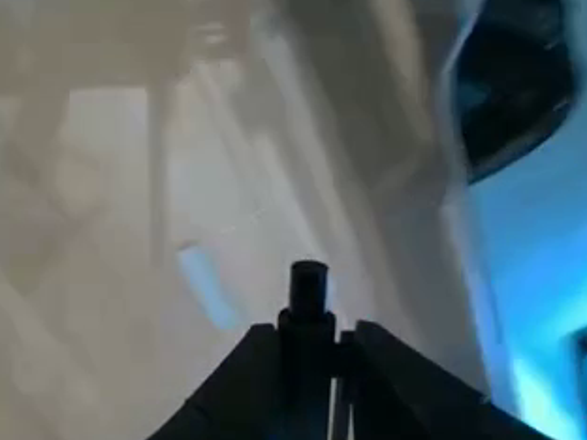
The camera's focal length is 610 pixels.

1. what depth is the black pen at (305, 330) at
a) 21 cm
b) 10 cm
b) 10 cm
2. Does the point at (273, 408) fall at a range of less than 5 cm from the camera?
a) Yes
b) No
b) No
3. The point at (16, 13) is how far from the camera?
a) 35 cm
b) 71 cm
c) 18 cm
c) 18 cm
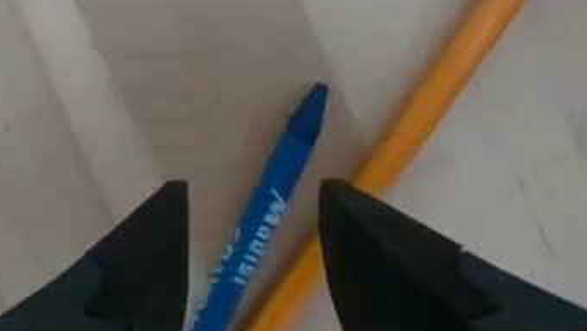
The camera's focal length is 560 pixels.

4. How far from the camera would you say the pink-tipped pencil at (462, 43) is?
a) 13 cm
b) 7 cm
a) 13 cm
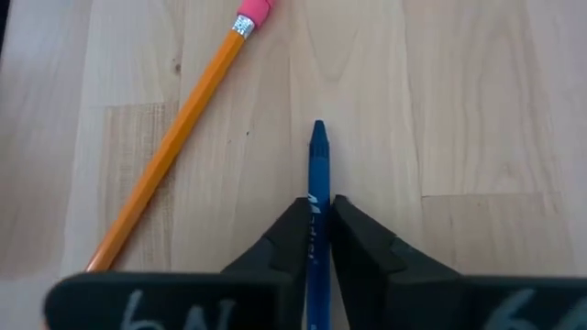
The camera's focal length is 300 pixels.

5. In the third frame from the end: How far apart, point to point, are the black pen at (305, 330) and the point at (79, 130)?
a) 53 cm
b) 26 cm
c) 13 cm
c) 13 cm
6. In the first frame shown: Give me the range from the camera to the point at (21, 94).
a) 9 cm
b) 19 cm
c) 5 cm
b) 19 cm
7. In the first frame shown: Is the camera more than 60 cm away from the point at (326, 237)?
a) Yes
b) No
b) No
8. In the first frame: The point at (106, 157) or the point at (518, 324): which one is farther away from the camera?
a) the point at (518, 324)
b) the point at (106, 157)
a) the point at (518, 324)
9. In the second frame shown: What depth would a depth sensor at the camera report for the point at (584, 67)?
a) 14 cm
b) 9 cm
a) 14 cm
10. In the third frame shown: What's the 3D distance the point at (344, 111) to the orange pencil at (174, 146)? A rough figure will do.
6 cm
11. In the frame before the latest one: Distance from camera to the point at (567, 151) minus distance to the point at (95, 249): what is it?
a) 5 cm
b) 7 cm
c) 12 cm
b) 7 cm
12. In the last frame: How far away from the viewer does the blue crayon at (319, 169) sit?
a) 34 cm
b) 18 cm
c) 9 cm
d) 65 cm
c) 9 cm
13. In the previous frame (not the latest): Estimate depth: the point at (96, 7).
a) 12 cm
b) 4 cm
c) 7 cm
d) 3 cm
a) 12 cm
